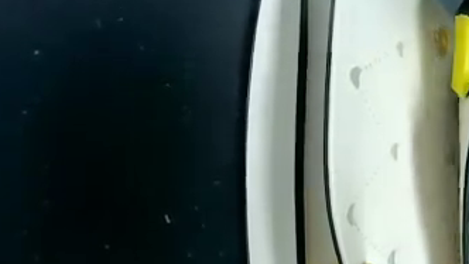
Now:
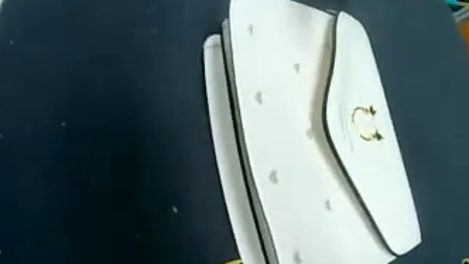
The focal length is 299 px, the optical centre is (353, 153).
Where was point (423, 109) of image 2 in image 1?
out of view
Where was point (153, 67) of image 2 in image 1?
out of view
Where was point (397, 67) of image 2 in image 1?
out of view
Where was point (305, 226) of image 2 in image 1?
out of view
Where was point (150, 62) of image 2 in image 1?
out of view
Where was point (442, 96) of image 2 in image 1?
out of view
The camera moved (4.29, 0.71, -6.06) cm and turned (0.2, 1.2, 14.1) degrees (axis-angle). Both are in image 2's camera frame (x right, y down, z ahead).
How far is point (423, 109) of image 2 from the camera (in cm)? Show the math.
Same point in image 1: out of view, so can't triangulate
Estimated depth: about 37.2 cm
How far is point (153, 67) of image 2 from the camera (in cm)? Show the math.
Same point in image 1: out of view, so can't triangulate
Estimated depth: about 17.6 cm
